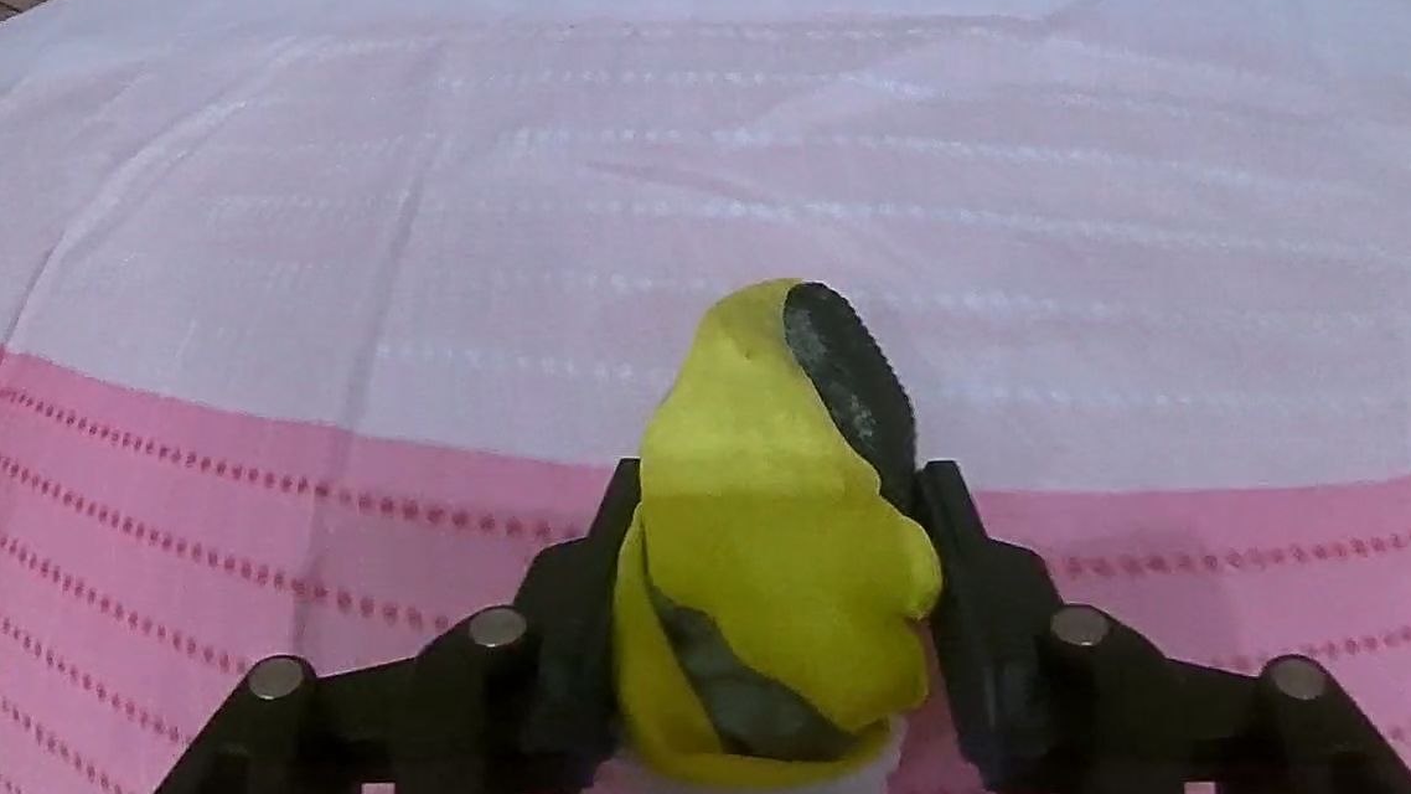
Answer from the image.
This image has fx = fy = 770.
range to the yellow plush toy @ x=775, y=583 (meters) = 0.085
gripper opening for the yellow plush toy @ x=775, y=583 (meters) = 0.038
